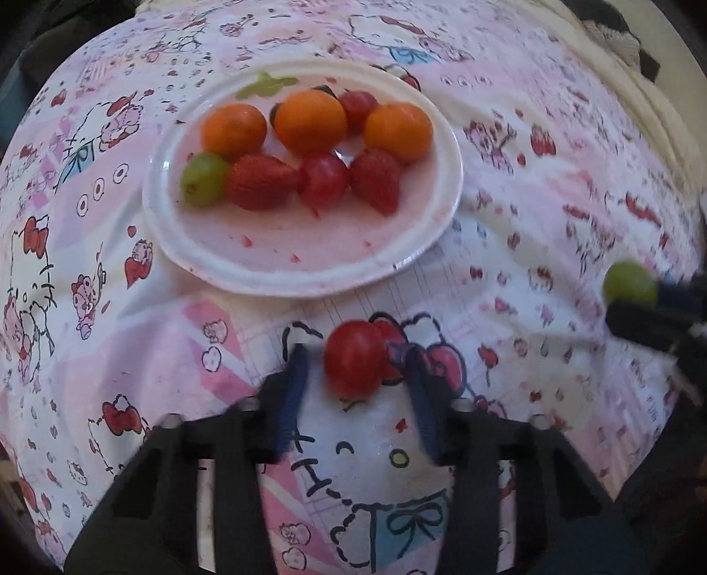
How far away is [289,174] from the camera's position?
0.411 feet

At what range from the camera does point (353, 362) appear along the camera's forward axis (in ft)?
0.360

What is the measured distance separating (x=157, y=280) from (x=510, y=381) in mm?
197

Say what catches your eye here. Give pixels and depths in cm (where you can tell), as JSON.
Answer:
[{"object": "white plate", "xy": [305, 270], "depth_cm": 12.5}, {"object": "loose red tomato", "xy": [355, 365], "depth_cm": 10.9}, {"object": "cream blanket", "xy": [619, 67]}, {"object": "green grape", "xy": [203, 178], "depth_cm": 12.4}]

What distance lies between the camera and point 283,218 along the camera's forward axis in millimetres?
147

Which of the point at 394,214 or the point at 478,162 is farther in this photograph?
the point at 478,162

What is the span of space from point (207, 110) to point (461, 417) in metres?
0.232

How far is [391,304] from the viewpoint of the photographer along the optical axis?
0.136 m

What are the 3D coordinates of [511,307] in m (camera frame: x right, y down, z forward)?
(0.091, 0.014, 0.139)

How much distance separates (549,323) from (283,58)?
0.277 metres

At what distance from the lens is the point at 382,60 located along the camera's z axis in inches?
6.62

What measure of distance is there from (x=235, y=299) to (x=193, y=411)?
0.061 m

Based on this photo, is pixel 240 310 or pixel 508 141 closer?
pixel 240 310

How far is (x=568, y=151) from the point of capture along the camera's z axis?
0.173 m

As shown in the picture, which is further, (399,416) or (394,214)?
(394,214)

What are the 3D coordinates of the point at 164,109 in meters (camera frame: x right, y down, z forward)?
(-0.153, -0.140, 0.143)

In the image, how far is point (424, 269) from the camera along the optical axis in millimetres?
141

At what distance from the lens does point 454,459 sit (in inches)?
2.42
